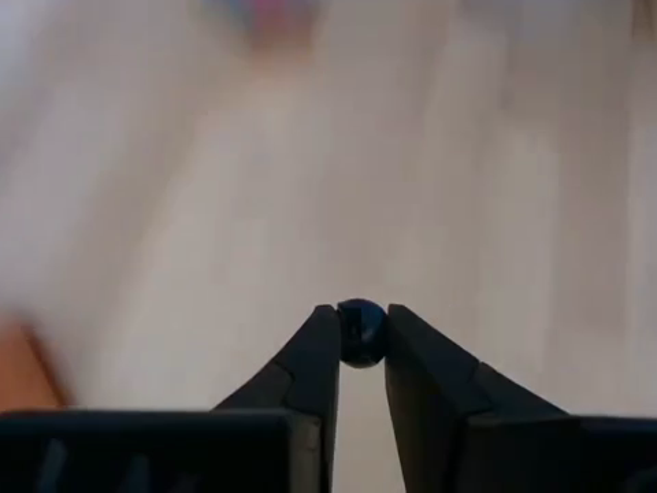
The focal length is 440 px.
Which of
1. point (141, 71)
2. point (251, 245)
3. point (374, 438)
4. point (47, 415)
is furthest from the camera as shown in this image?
point (141, 71)

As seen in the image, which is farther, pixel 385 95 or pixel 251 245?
pixel 385 95

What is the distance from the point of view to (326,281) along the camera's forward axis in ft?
0.876

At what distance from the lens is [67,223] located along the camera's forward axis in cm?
26.3

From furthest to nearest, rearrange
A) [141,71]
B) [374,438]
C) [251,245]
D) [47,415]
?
[141,71]
[251,245]
[374,438]
[47,415]

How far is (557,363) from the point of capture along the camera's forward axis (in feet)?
0.820

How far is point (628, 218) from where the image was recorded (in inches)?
11.16

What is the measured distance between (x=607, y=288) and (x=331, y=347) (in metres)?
0.248

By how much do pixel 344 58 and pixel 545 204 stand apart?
0.579 ft

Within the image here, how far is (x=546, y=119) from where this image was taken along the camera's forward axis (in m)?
0.308

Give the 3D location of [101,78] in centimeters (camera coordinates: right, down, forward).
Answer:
(-15.9, -11.8, 30.7)

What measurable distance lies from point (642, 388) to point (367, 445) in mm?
157

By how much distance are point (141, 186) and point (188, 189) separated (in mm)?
29

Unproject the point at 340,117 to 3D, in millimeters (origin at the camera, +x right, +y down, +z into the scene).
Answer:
(8, -92, 316)

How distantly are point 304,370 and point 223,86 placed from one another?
0.944ft

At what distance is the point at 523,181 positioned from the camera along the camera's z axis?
28.7 cm

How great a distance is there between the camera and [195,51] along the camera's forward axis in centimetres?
32.6

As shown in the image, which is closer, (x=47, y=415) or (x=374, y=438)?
(x=47, y=415)

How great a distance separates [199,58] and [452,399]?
1.067 ft

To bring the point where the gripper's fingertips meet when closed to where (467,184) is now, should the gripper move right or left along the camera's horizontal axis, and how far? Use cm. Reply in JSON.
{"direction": "right", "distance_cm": 8.2}

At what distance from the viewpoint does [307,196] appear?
288mm

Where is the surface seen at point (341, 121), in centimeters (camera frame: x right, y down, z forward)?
(0.9, -8.8, 31.4)

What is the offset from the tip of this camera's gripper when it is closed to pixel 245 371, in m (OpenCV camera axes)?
(-0.054, 0.049, 0.132)

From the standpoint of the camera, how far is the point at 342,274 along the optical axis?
10.64 inches

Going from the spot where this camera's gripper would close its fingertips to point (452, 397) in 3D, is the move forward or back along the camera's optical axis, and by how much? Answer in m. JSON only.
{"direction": "back", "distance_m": 0.045}

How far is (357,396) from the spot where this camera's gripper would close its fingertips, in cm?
14.8

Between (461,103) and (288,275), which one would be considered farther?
(461,103)
